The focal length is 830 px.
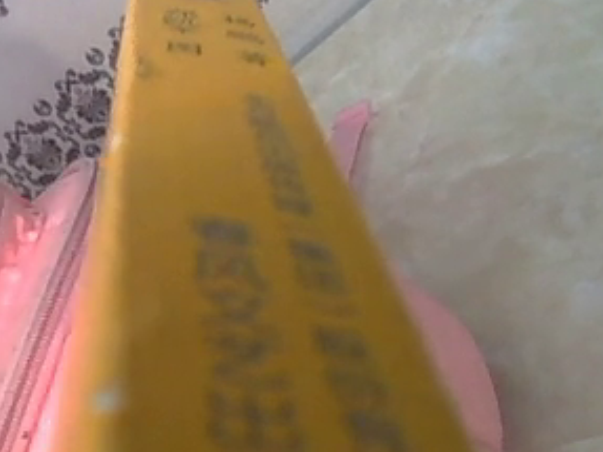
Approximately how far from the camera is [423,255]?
461mm

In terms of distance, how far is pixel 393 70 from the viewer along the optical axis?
575mm

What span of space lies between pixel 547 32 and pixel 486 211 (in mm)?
120

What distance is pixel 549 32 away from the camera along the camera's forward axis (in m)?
0.508

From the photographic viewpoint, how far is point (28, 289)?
0.295 meters

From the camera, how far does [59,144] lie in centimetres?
67.1

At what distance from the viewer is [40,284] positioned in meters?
0.291

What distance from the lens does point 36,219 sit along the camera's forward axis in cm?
31.7

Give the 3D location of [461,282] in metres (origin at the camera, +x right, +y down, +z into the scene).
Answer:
(0.079, 0.030, 0.435)

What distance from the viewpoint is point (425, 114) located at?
53.0 cm

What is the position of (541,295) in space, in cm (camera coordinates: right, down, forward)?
(10.9, 3.3, 40.4)

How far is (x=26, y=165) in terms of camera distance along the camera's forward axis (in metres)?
0.673

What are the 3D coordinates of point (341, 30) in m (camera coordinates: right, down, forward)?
(0.026, -0.141, 0.642)

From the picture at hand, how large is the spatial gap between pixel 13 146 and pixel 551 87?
40.7 centimetres
